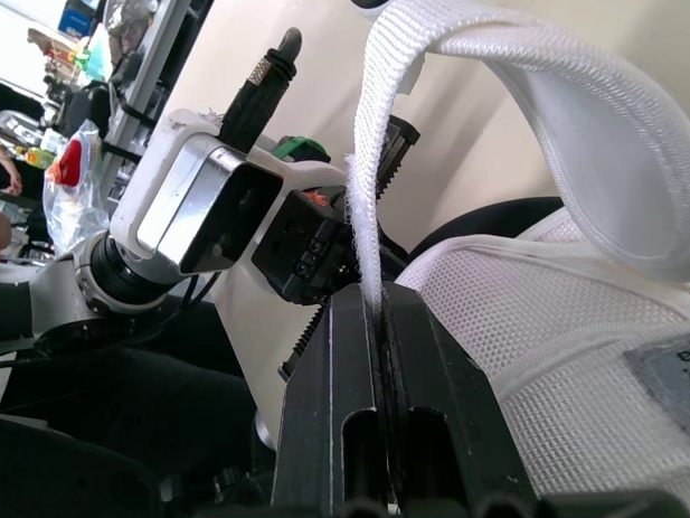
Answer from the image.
Distance from the spot at pixel (199, 200) to the spot at pixel (615, 450)? Report lengths in inches. Number only.
5.5
How far does the spot at pixel (482, 165) lie from the point of view of this shot? Report lengths in inches. Number only.
8.8
Distance between the spot at pixel (465, 192) and the spot at pixel (60, 307) please
Report lengths in inches. Number only.
11.4
